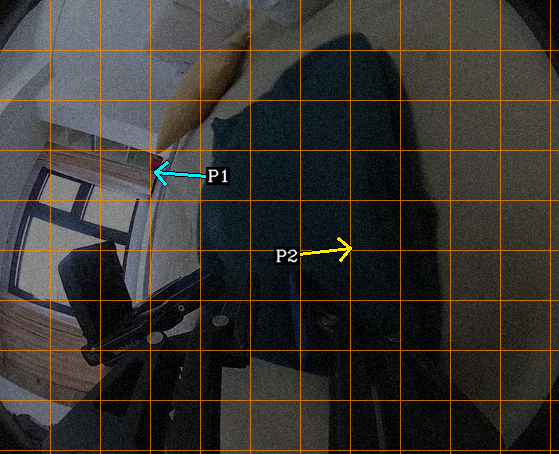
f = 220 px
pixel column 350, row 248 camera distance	11 cm
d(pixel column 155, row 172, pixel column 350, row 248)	266 cm
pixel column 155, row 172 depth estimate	223 cm
